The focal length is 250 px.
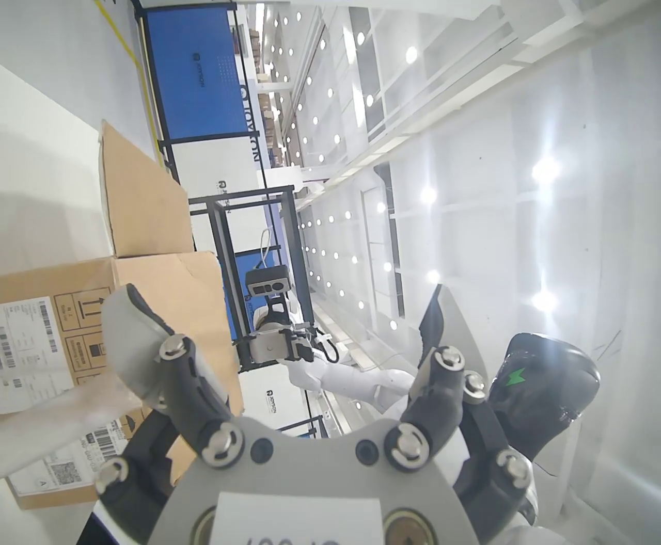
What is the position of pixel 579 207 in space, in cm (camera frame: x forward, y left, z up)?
(296.8, -342.5, 90.9)

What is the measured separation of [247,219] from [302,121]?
5069 mm

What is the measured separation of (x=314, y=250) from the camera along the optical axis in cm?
782.1

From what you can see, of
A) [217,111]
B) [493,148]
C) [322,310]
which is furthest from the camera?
[322,310]

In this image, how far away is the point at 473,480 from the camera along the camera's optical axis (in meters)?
0.067

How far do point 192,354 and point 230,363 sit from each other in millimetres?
281

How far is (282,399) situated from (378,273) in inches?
144.28

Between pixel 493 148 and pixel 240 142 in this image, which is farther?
pixel 493 148

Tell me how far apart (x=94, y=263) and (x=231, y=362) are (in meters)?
0.202

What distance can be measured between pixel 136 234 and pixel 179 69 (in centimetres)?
364.1

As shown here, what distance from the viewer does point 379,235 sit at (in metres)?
5.757

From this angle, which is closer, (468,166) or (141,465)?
(141,465)

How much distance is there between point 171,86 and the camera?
8.838 ft

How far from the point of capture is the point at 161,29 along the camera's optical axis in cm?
256.9

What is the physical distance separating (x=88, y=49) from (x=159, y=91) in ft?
4.223

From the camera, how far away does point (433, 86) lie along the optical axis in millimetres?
3940

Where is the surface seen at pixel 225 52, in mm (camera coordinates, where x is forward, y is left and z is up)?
(2761, 1067, 2647)

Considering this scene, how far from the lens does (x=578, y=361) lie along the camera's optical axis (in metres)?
0.458

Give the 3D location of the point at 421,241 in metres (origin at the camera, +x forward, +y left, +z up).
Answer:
(4.959, -2.126, 0.721)

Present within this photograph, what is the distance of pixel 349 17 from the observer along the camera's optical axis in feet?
14.315

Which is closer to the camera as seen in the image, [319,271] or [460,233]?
[460,233]

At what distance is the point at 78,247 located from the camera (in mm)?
381

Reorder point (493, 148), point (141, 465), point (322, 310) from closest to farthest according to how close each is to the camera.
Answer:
point (141, 465) → point (493, 148) → point (322, 310)
